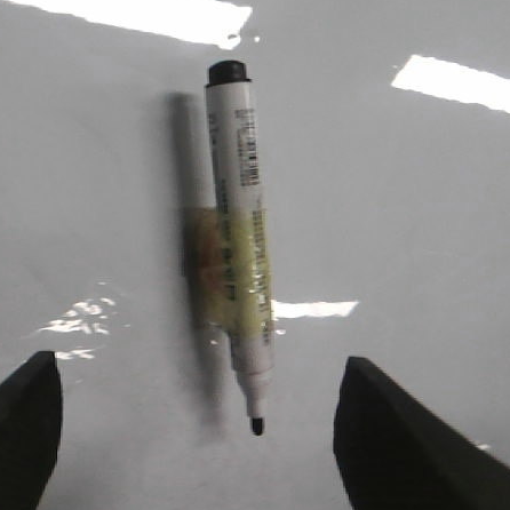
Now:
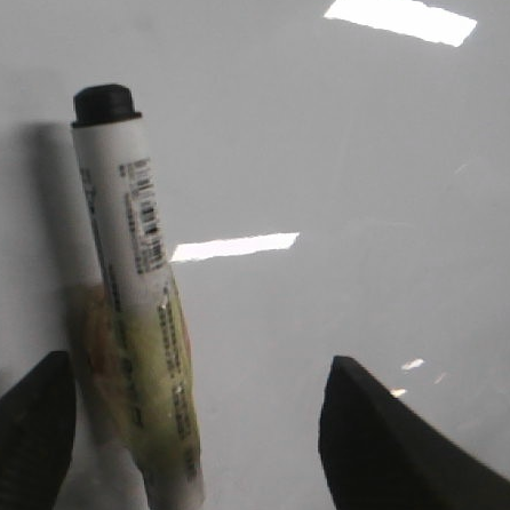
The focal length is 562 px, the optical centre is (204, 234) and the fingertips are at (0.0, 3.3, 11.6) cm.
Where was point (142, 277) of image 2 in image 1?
[244, 188]
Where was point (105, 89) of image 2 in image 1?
[229, 62]
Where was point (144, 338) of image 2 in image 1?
[242, 232]
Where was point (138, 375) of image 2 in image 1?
[235, 260]
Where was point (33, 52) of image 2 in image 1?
[180, 45]
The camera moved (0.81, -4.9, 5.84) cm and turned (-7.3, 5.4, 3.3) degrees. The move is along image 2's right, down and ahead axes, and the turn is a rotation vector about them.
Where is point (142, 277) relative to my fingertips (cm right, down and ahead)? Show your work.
In image 1: (244, 188)
Lens distortion: small
With the camera's turn undone = (244, 188) rotated by (7.3, -5.4, -3.3) degrees = (186, 114)
Parallax in y = 114 - 277 = -163 px
Pixels from centre = 114 - 234 = -120 px
Depth = (focal length * move down - pixels from centre * move ahead) / parallax = (562 * (-4.9) - (-120) * 5.84) / (-163) = (-2753.8 - (-700.8)) / (-163) = -2053 / (-163) = 12.6 cm
Right of the camera = (x - centre x) * depth / focal length = (142 - 204) * 12.6 / 562 = -1.4 cm
Down from the camera = (y - centre y) * depth / focal length = (277 - 234) * 12.6 / 562 = 1.0 cm
From the fingertips = (right, down, depth) - fingertips = (-1.4, 1.0, 12.6) - (0.0, 3.3, 11.6) = (-1.4, -2.3, 1.0) cm
Would closing now pinch that exact spot? no
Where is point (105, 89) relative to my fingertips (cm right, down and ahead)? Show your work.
In image 1: (229, 62)
Lens distortion: small
With the camera's turn undone = (229, 62) rotated by (7.3, -5.4, -3.3) degrees = (163, -20)
Parallax in y = -20 - 89 = -109 px
Pixels from centre = -20 - 234 = -254 px
Depth = (focal length * move down - pixels from centre * move ahead) / parallax = (562 * (-4.9) - (-254) * 5.84) / (-109) = (-2753.8 - (-1483.36)) / (-109) = -1270.44 / (-109) = 11.7 cm
Right of the camera = (x - centre x) * depth / focal length = (105 - 204) * 11.7 / 562 = -2.1 cm
Down from the camera = (y - centre y) * depth / focal length = (89 - 234) * 11.7 / 562 = -3.0 cm
From the fingertips = (right, down, depth) - fingertips = (-2.1, -3.0, 11.7) - (0.0, 3.3, 11.6) = (-2.1, -6.3, 0.1) cm
Would closing now pinch that exact spot? no
